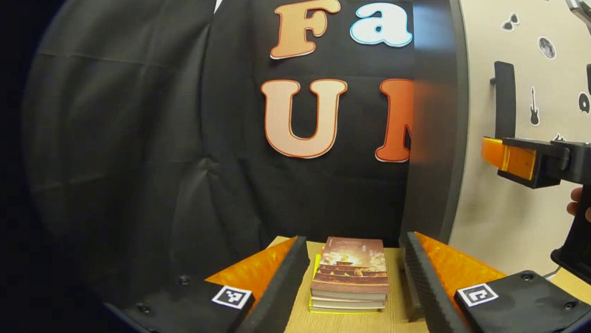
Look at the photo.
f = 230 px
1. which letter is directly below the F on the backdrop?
the letter U
2. Would you say the point at [505, 96] sits under 39 cm away from the camera? Yes or no?
yes
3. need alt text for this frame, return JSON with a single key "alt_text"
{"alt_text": "Wrist camera view of an open gripper with orange pads in front of a small pile on a wooden surface, with large colorful letters on a black backdrop"}
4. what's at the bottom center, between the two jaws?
a stack of books
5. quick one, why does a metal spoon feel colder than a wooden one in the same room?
Metal conducts heat away from your hand faster than wood does.
